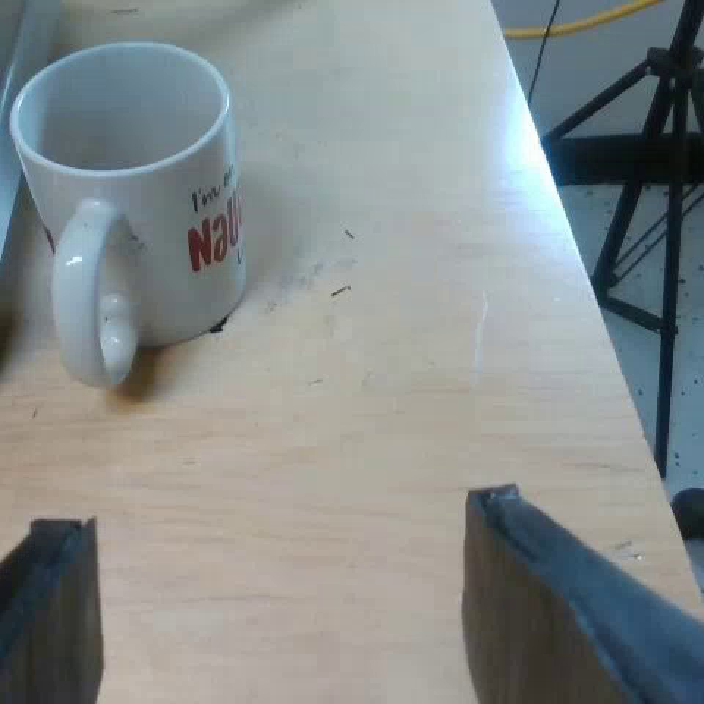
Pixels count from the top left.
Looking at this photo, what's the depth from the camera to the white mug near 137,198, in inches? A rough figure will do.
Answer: 12 in
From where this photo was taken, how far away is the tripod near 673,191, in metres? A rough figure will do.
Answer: 1.16 m
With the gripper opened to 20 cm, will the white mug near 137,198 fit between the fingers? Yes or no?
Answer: Yes
